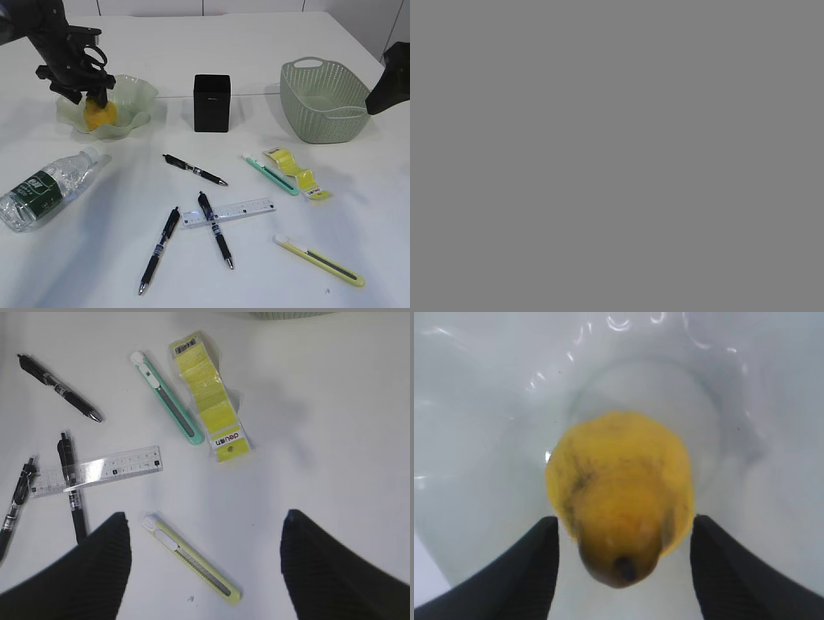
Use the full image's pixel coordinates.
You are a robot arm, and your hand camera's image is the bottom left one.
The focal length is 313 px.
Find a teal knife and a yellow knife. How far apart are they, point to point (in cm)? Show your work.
Teal knife: at (165, 398), depth: about 35.0 cm
Yellow knife: at (192, 558), depth: about 33.2 cm
Gap in the image plane: about 17.4 cm
Depth gap = 35.0 - 33.2 = 1.8 cm
Total distance = sqrt(gap in the image plane^2 + depth gap^2) = sqrt(17.4^2 + 1.8^2) = 17.5 cm
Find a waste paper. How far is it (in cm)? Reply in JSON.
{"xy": [208, 398], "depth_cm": 33.9}
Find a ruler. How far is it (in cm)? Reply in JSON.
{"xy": [95, 470], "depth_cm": 36.8}
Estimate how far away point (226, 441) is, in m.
0.338
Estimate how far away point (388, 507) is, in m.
0.300
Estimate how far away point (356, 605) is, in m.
0.066
